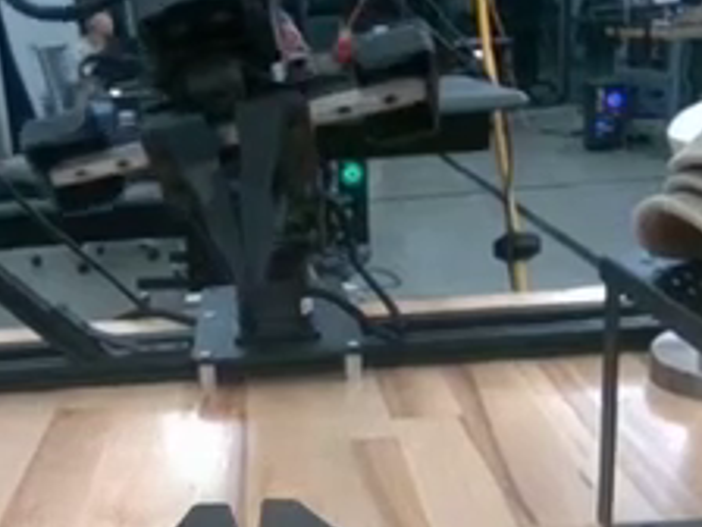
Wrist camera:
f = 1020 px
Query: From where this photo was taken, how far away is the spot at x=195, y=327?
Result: about 0.810 m
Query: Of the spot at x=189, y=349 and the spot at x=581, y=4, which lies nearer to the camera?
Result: the spot at x=189, y=349
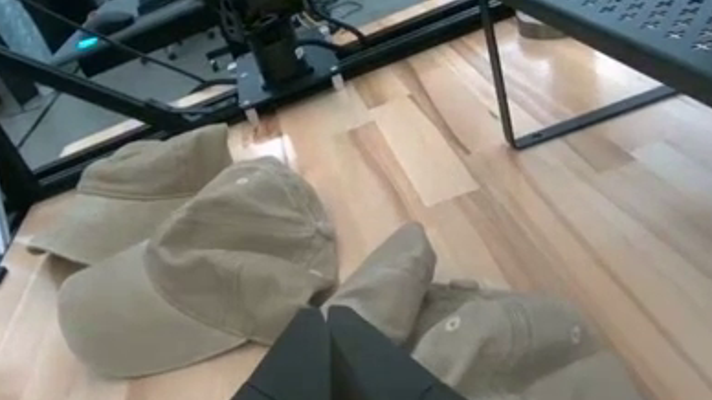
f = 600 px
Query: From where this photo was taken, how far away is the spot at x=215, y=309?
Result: about 0.370 m
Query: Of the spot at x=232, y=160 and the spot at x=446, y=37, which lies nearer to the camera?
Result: the spot at x=232, y=160
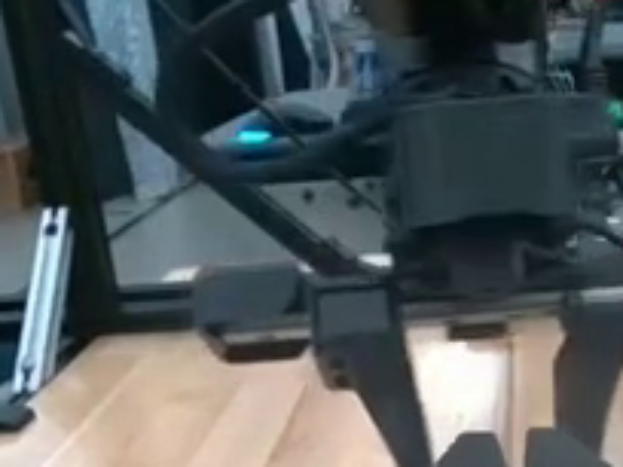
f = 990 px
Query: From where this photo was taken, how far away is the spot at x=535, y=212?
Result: about 0.262 m
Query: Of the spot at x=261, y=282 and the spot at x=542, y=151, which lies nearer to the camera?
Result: the spot at x=542, y=151
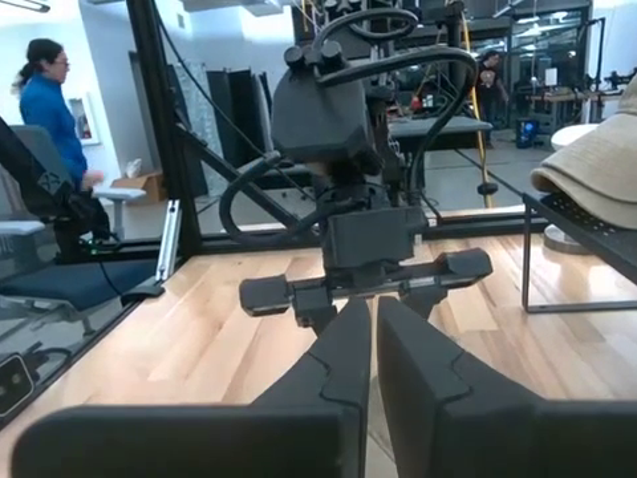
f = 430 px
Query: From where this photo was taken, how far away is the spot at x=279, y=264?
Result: about 0.722 m
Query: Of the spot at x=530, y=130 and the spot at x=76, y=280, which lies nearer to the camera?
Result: the spot at x=76, y=280
